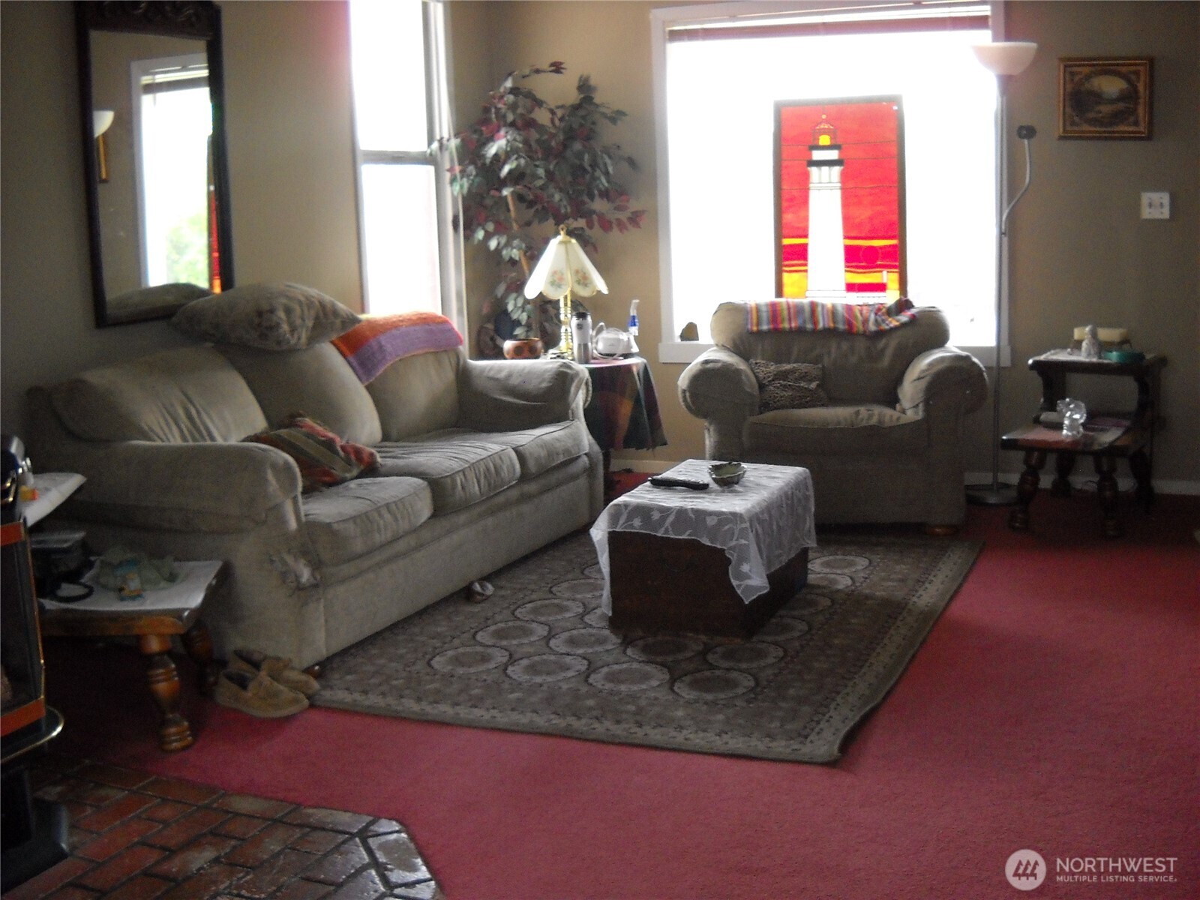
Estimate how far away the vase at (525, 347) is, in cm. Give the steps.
Edges: (502, 349), (543, 349)
Physical size ≈ 17.2 cm
Size in the image = 543 - 502 = 41 px
Focal length ≈ 1420 px
Depth = focal length · physical size / size in the image = 1420 · 17.2 / 41 = 595.7 cm
